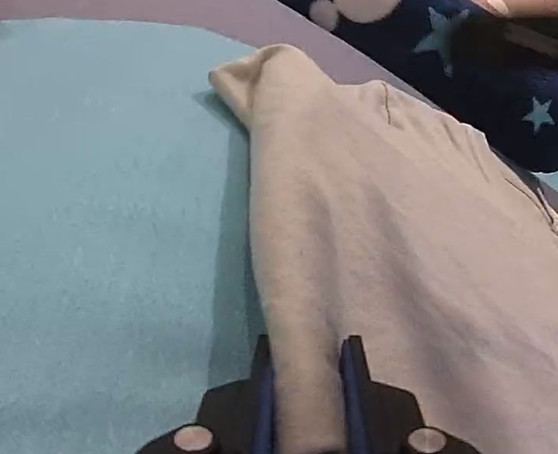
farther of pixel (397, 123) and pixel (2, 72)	pixel (397, 123)
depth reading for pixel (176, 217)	0.147 meters
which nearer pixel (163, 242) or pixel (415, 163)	pixel (163, 242)
